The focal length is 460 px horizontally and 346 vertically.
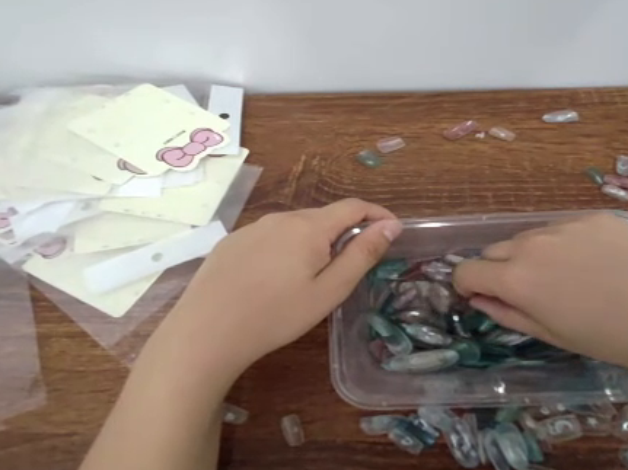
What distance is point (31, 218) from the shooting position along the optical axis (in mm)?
320

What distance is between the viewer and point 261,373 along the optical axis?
0.29m

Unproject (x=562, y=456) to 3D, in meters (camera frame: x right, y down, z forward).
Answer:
(0.126, 0.144, 0.248)

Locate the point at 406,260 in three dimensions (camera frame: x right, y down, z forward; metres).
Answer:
(0.059, 0.020, 0.292)

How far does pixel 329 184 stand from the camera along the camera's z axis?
327mm

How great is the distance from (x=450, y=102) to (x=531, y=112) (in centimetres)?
6.2

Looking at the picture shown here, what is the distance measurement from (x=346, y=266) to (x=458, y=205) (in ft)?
0.40

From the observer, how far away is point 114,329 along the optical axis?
12.37 inches

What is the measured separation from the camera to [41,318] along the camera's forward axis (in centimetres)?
32.5

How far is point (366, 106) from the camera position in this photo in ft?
1.13

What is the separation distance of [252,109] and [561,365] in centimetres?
30.6

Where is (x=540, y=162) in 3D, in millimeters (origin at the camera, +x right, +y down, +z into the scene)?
(160, -67, 306)

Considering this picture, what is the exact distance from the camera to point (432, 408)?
26.4cm

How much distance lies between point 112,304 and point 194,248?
6.6cm

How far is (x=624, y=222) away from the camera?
0.642 ft

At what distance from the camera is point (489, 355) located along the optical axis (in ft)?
0.84

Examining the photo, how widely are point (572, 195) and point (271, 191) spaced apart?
207 millimetres

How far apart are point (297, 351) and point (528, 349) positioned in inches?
5.13
